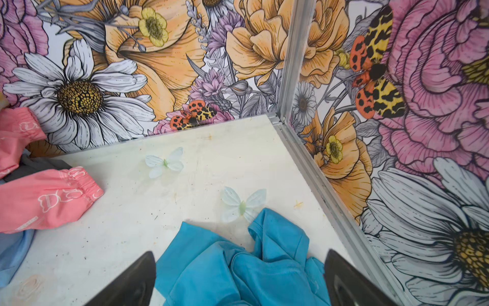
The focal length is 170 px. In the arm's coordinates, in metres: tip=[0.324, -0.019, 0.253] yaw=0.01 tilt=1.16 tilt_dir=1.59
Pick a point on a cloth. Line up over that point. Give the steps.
Cloth: at (238, 273)
Spot straight below the gripper: (242, 294)
Error right in the image ≈ -0.006 m
Error up in the image ≈ 0.024 m
Image right, in the arm's axes = (cos(yaw), sin(yaw)) = (cos(0.01), sin(0.01)) = (1.000, 0.010)
Image up, in the arm's axes = (-sin(yaw), cos(yaw)) = (-0.010, 1.000)
Move = error right × image right + error up × image up = -0.006 × (1.000, 0.010) + 0.024 × (-0.010, 1.000) = (-0.006, 0.024) m
Goal = tip + move = (0.324, -0.019) + (-0.006, 0.024) = (0.318, 0.005) m
Length of the move = √((-0.006)² + 0.024²) = 0.025 m
Lined up before moving (within 0.02 m)? 0.025 ≥ 0.02, so no
